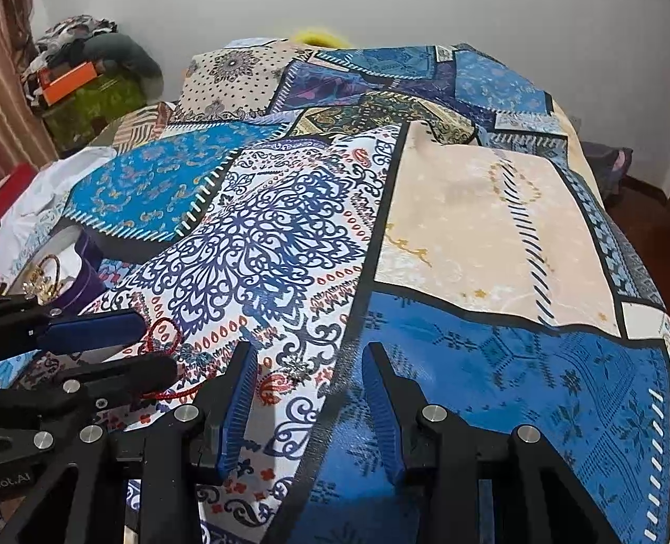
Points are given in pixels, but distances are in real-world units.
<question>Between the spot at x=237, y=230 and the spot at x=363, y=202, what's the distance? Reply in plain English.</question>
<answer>Best guess: 3 in.</answer>
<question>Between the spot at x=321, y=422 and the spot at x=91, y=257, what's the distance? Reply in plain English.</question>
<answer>Best guess: 9 in.</answer>
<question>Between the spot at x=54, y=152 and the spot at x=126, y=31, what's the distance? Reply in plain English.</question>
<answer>Best guess: 31 in.</answer>
